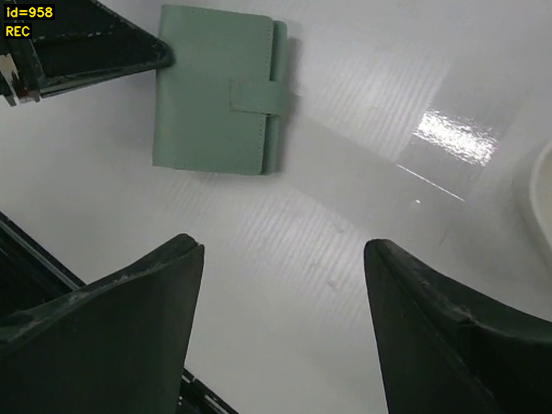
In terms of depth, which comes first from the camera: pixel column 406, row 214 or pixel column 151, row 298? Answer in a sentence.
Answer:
The closer one is pixel column 151, row 298.
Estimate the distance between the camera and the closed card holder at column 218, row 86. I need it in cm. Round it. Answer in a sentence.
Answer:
I'd estimate 27 centimeters.
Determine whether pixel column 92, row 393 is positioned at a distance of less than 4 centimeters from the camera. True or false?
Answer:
false
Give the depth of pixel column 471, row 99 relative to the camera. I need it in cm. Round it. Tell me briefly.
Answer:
Approximately 25 centimeters.
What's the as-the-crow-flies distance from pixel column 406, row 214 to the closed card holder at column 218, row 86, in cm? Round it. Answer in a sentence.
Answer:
My estimate is 15 centimeters.
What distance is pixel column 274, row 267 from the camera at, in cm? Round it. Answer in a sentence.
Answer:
Pixel column 274, row 267 sits about 31 centimeters away.
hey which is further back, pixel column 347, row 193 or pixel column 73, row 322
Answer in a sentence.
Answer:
It would be pixel column 347, row 193.
